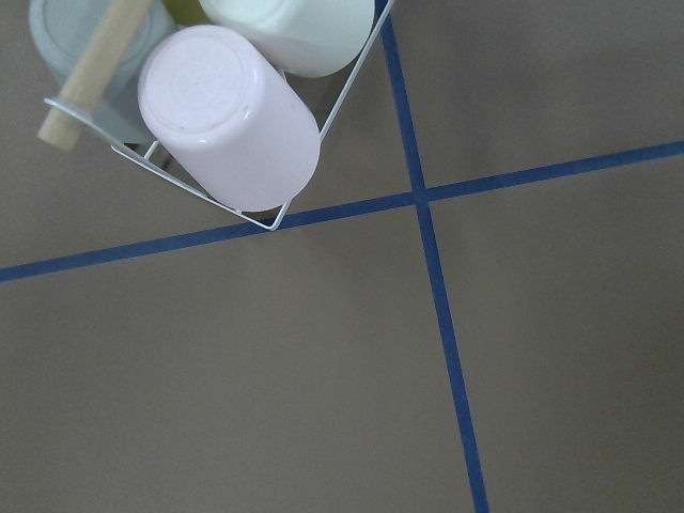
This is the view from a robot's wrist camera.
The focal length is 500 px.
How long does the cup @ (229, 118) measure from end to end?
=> 9.9 centimetres
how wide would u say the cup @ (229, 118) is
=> 6.1 centimetres
